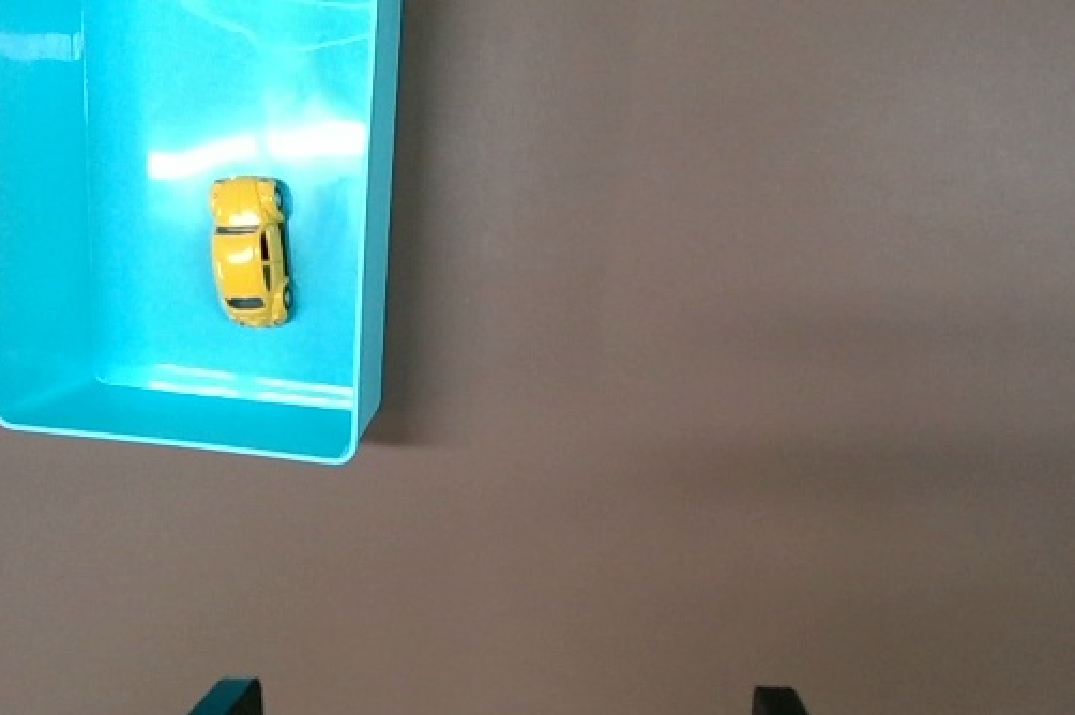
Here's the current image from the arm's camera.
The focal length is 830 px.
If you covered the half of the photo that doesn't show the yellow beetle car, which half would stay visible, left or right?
left

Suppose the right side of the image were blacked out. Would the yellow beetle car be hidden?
no

